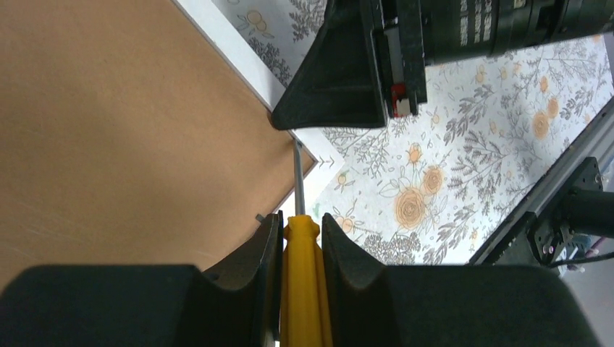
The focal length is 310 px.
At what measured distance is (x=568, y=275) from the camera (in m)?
0.471

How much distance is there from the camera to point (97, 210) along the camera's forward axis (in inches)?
6.83

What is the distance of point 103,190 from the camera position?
0.572ft

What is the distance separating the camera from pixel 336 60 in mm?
177

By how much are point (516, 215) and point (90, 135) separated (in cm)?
46.5

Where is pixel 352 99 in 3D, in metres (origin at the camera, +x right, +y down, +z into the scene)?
(0.026, -0.046, 0.186)

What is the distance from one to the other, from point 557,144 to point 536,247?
155mm

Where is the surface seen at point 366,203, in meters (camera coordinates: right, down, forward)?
(0.053, 0.024, 0.287)

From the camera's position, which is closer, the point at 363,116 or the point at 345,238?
the point at 345,238

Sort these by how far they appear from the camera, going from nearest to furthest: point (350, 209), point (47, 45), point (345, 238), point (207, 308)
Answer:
point (207, 308), point (345, 238), point (47, 45), point (350, 209)

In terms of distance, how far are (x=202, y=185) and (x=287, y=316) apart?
125mm

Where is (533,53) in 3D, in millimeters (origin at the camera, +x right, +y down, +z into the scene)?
(299, -164, 408)

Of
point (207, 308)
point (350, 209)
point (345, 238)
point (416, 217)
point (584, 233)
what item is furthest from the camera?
point (584, 233)

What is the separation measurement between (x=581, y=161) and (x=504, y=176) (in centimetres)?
19.7

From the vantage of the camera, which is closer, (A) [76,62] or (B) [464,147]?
(A) [76,62]

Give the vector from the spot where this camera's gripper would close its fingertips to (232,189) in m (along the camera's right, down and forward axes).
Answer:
(-0.048, -0.011, 0.058)

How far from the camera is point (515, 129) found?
0.396 m

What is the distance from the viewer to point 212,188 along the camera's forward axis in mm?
201

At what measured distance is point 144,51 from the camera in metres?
0.180

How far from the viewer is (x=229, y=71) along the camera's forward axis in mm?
201

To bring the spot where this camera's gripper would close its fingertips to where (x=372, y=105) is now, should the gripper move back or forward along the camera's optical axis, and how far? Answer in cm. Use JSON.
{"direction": "forward", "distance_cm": 3.2}

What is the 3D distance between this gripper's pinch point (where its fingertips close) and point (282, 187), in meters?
0.078

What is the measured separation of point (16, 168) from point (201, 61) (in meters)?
0.113

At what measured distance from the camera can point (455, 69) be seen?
337 mm

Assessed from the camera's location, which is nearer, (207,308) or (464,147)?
(207,308)

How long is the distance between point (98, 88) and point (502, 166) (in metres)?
0.420

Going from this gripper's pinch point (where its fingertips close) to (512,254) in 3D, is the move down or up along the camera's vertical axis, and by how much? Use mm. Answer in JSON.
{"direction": "down", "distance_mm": 82}
